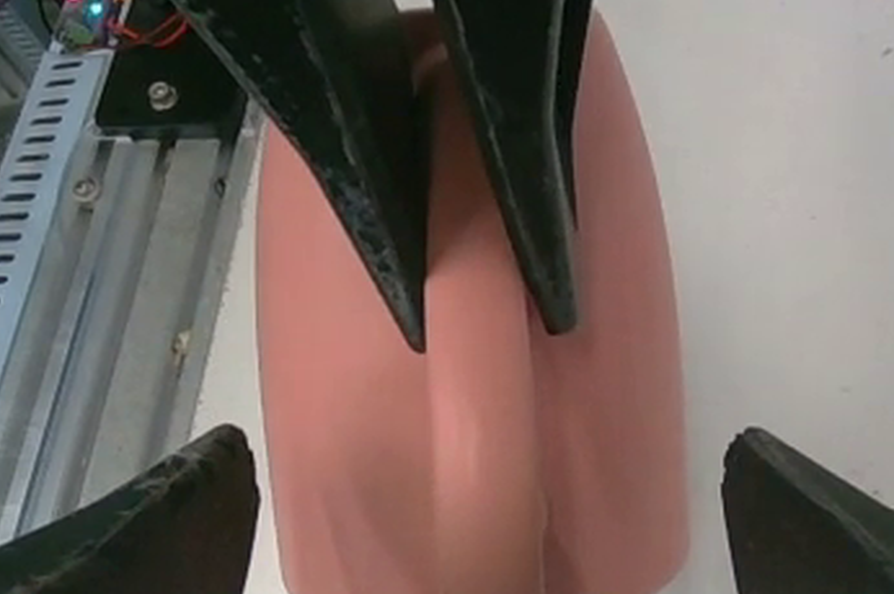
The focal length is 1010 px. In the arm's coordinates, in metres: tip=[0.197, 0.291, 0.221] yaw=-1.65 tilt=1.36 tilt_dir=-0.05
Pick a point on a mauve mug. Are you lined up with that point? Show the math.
Mauve mug: at (481, 489)
Spot straight below the gripper: (490, 449)
Gap right in the picture ≈ 0.002 m
Gap up in the picture ≈ -0.013 m
Picture right, in the arm's axes = (cos(yaw), sin(yaw)) = (cos(-1.65), sin(-1.65)) = (-0.079, -0.997)
Picture up, in the arm's axes = (-sin(yaw), cos(yaw)) = (0.997, -0.079)
Move = gap right × picture right + gap up × picture up = 0.002 × (-0.079, -0.997) + (-0.013) × (0.997, -0.079) = (-0.013, -0.001) m
New position = tip + move = (0.197, 0.291) + (-0.013, -0.001) = (0.184, 0.290) m
Length of the move = √((-0.013)² + (-0.001)²) = 0.013 m
Lined up (within 0.02 m)? 0.013 < 0.02, so yes
